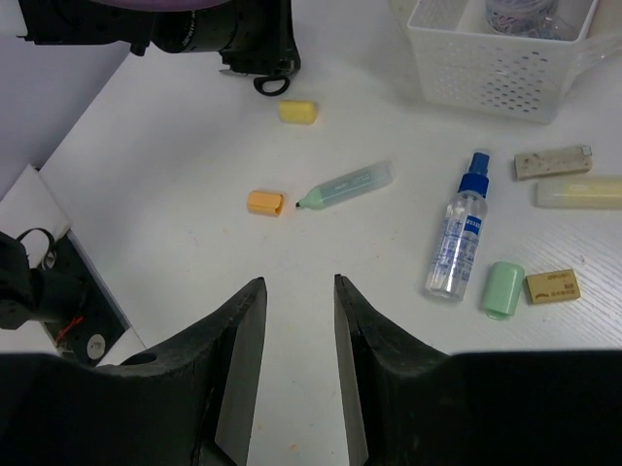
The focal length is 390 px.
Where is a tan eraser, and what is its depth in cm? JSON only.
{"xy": [552, 285], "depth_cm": 28.7}
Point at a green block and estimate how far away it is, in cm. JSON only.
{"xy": [502, 288], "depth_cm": 29.4}
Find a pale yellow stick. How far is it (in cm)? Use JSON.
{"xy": [578, 192], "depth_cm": 29.7}
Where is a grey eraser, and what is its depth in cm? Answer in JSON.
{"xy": [552, 162], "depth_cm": 31.0}
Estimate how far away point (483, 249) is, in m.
0.32
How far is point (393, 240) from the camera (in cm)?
35.7
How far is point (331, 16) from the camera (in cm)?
46.0
